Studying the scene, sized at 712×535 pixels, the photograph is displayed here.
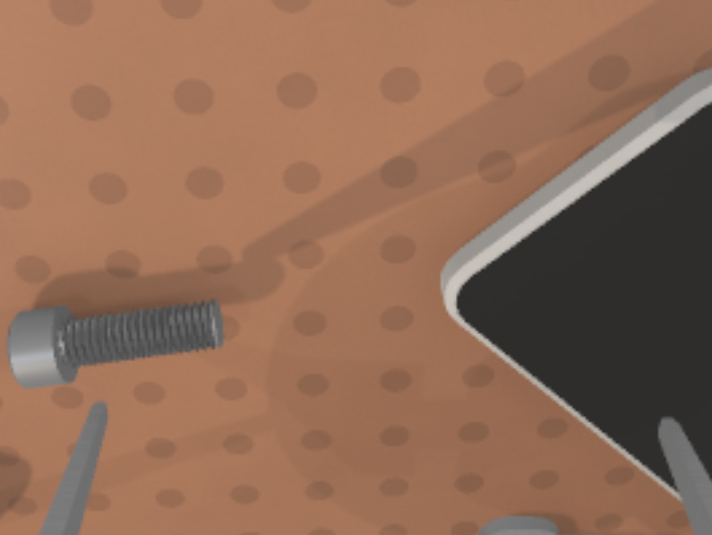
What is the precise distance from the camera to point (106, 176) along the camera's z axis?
0.519 feet

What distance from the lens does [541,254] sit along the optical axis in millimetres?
167

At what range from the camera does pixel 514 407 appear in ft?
0.675

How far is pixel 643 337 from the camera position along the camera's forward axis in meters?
0.183

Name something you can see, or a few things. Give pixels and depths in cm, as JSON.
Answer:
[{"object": "bolt", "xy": [71, 342], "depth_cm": 16.9}]

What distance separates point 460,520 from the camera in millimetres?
231

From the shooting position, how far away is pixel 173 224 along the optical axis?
166 mm

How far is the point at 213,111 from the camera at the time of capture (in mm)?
152

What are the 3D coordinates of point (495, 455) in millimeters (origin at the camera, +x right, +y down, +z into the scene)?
(33, 44, 216)

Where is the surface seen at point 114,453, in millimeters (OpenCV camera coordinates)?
(-57, 43, 206)

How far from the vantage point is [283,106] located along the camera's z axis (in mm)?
152
